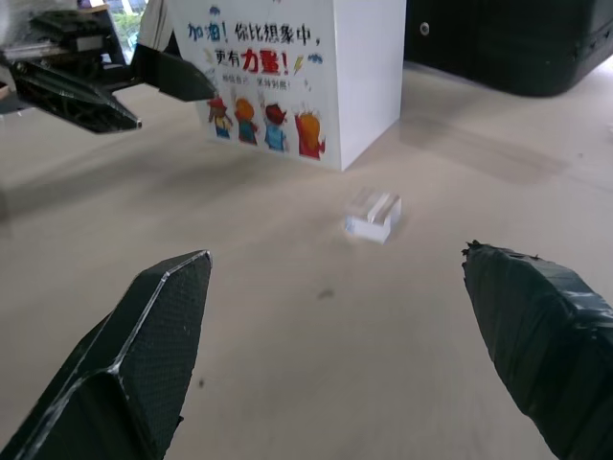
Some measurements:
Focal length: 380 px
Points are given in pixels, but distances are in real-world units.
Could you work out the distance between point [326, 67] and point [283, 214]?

10.7 cm.

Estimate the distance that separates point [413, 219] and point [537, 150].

13.7 cm.

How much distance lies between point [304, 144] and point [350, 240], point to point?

10.6 cm.

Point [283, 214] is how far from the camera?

27.8 cm.

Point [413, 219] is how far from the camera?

25.6 cm.

